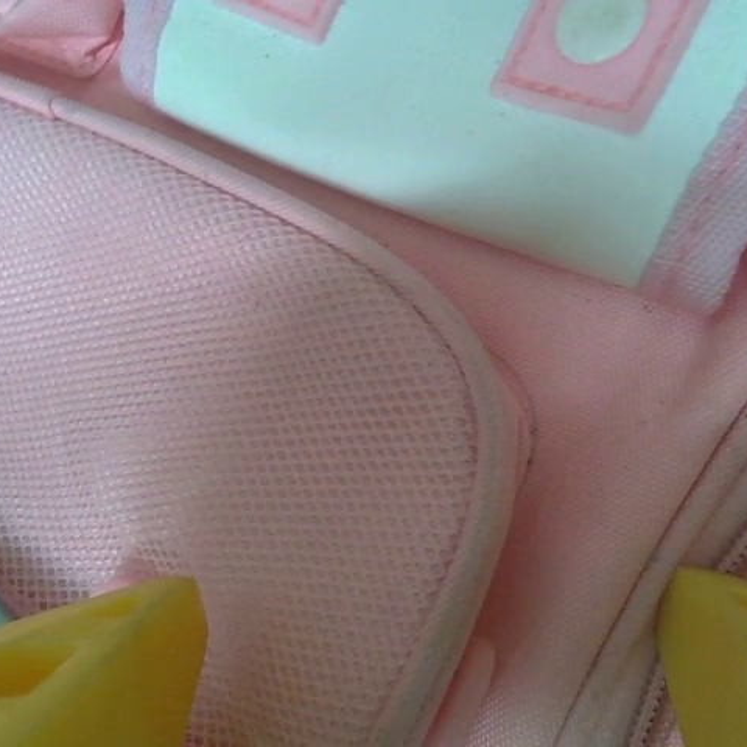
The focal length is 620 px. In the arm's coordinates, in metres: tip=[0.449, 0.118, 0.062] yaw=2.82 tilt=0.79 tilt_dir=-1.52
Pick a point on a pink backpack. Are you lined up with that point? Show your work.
Pink backpack: pixel (240, 346)
Going straight down, the gripper lands at: (428, 606)
Offset right in the picture ≈ -0.027 m
Offset up in the picture ≈ 0.042 m
Picture right, in the arm's axes = (cos(yaw), sin(yaw)) = (cos(2.82), sin(2.82)) = (-0.949, 0.316)
Picture up, in the arm's axes = (-sin(yaw), cos(yaw)) = (-0.316, -0.949)
Move = offset right · picture right + offset up · picture up = -0.027 · (-0.949, 0.316) + 0.042 · (-0.316, -0.949) = (0.012, -0.048) m
Target = tip + move = (0.449, 0.118) + (0.012, -0.048) = (0.461, 0.070) m
Length of the move = √(0.012² + (-0.048)²) = 0.049 m
Lined up (within 0.02 m)? 0.049 ≥ 0.02, so no
